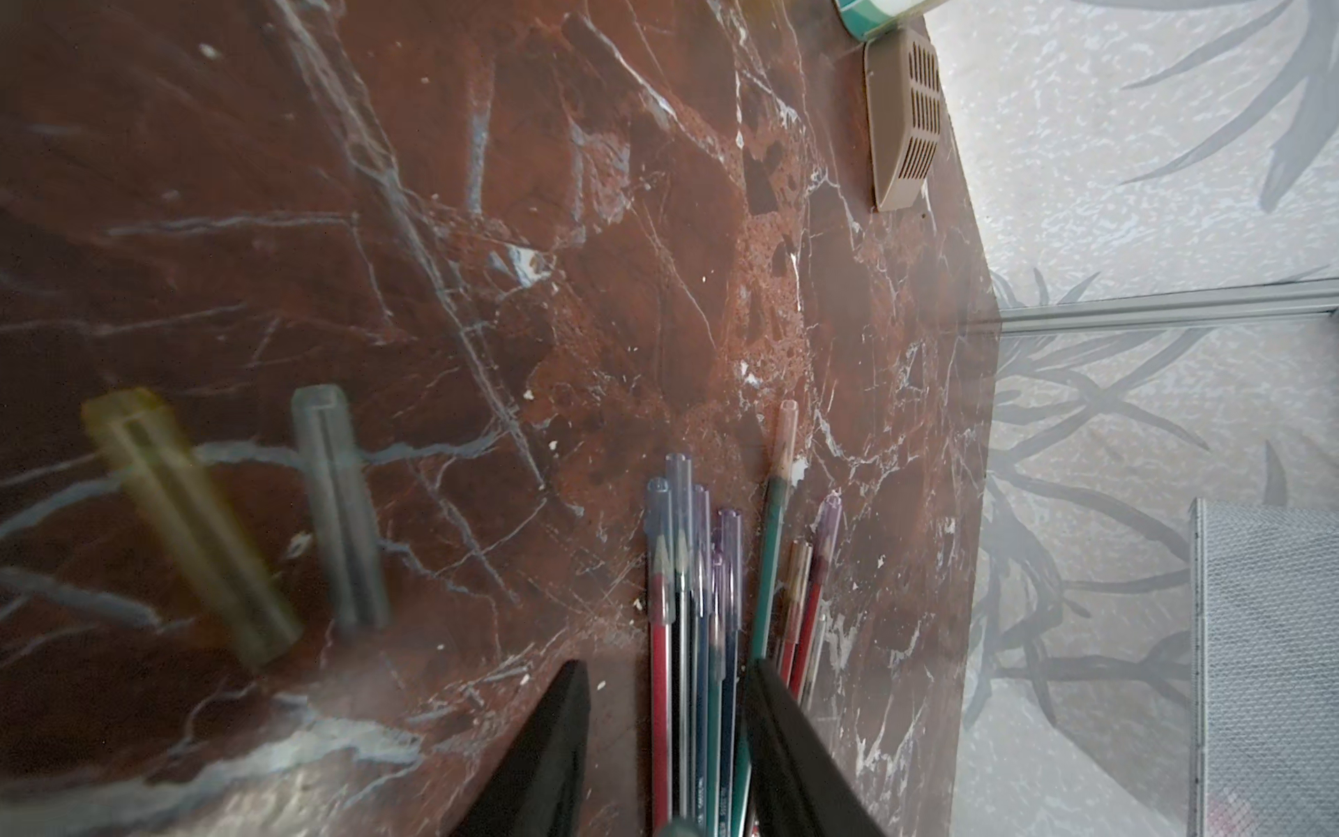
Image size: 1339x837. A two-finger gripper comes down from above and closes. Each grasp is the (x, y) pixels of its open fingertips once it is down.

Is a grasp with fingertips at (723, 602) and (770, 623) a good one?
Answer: No

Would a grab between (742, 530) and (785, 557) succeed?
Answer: Yes

